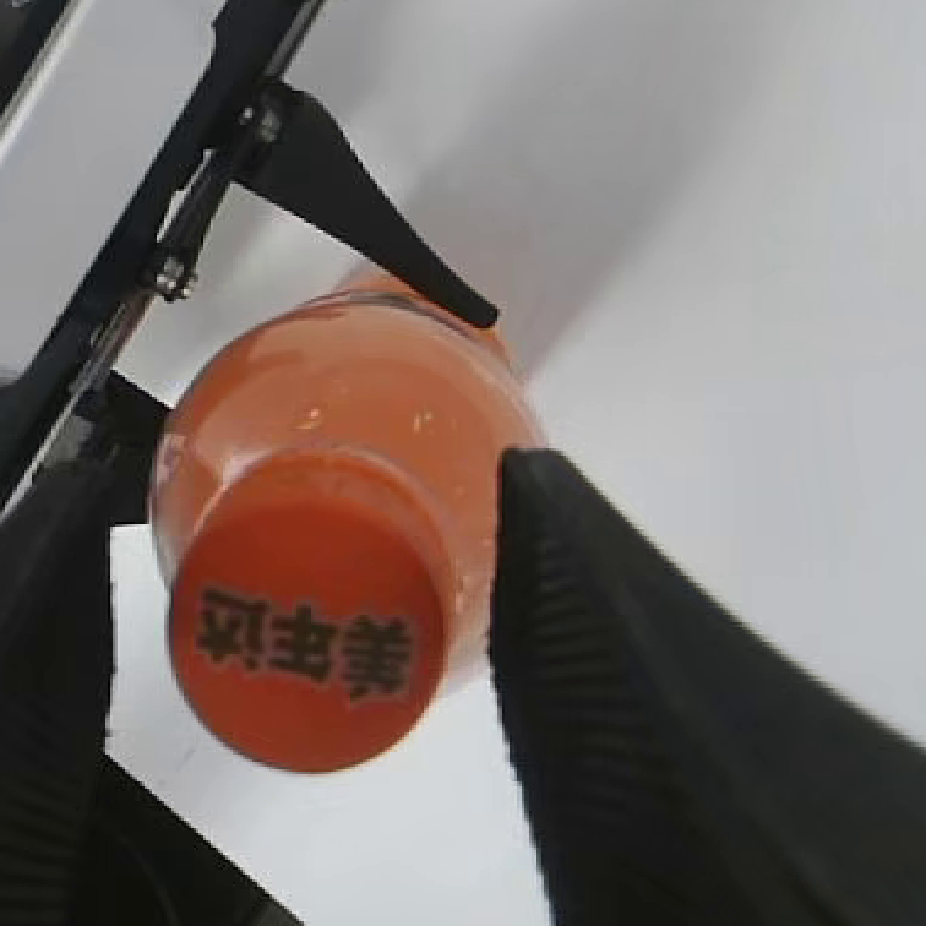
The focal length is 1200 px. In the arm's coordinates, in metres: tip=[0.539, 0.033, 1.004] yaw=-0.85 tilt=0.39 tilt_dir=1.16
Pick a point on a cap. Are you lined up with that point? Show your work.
Cap: pixel (309, 650)
Where the gripper would land: (305, 547)
Error right in the picture ≈ 0.001 m
Error up in the picture ≈ -0.009 m
Picture right, in the arm's axes = (cos(yaw), sin(yaw)) = (cos(-0.85), sin(-0.85)) = (0.660, -0.751)
Picture up, in the arm's axes = (-sin(yaw), cos(yaw)) = (0.751, 0.660)
Move = error right * picture right + error up * picture up = 0.001 * (0.660, -0.751) + (-0.009) * (0.751, 0.660) = (-0.006, -0.007) m
Goal = tip + move = (0.539, 0.033) + (-0.006, -0.007) = (0.533, 0.026) m
Distance to move = sqrt((-0.006)^2 + (-0.007)^2) = 0.009 m
Lined up (within 0.02 m)? 0.009 < 0.02, so yes
